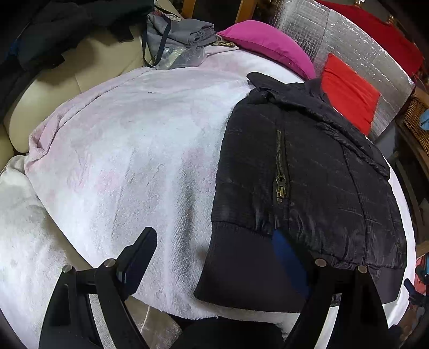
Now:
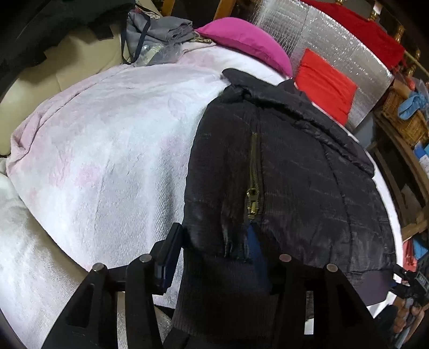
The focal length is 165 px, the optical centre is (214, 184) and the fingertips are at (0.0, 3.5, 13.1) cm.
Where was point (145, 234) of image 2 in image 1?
[162, 247]
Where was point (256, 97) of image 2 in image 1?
[280, 100]
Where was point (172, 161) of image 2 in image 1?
[193, 174]
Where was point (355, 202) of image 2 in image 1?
[370, 200]
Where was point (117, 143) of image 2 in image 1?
[137, 151]
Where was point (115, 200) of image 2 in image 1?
[134, 210]
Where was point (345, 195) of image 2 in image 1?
[361, 193]
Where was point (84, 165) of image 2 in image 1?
[103, 171]
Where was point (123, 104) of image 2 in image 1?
[144, 109]
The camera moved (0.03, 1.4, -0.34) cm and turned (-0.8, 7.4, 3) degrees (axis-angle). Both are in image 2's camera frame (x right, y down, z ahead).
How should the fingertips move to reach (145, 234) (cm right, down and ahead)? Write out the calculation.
In image 1: (162, 247)
Lens distortion: small
Without the rotation = (162, 247) rotated by (0.8, -7.4, -3) degrees = (141, 251)
Shift in y = 251 - 234 = 17 px
Pixels from centre = 251 - 184 = 67 px
Depth = (focal length · move down - pixels from centre · move ahead) / shift = (165 · 1.4 - 67 · (-0.34)) / 17 = (231 - (-22.78)) / 17 = 253.78 / 17 = 14.9 cm
Right of the camera ≈ -6.8 cm
Down from the camera ≈ 5.0 cm
From the fingertips = (right, down, depth) - fingertips = (-6.8, 5.0, 14.9) - (0.0, 3.5, 13.1) = (-6.8, 1.5, 1.8) cm
Between the fingers? no
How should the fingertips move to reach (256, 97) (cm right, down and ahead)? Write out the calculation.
In image 1: (280, 100)
Lens distortion: too large to triangulate
Estimated depth ≈ 27.7 cm
Right of the camera ≈ 8.1 cm
Down from the camera ≈ -16.7 cm
From the fingertips = (right, down, depth) - fingertips = (8.1, -16.7, 27.7) - (0.0, 3.5, 13.1) = (8.1, -20.2, 14.6) cm
Between the fingers? no
